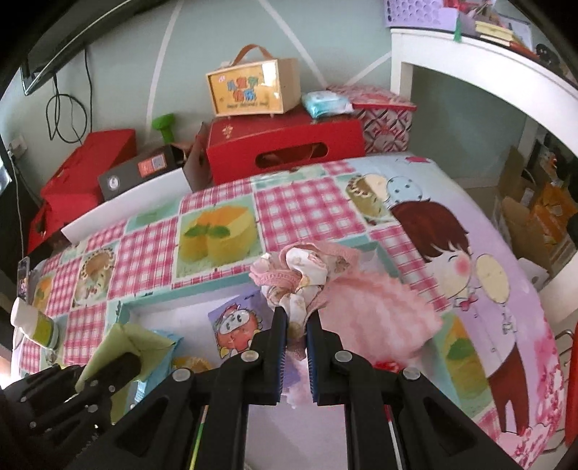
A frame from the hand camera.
Camera distance of the point at (297, 150)? Roughly 42 centimetres
What's the distance to the point at (312, 180) from the camera position? Roughly 33 centimetres
Is the point at (374, 364) out past 9.4 centimetres from the camera? Yep
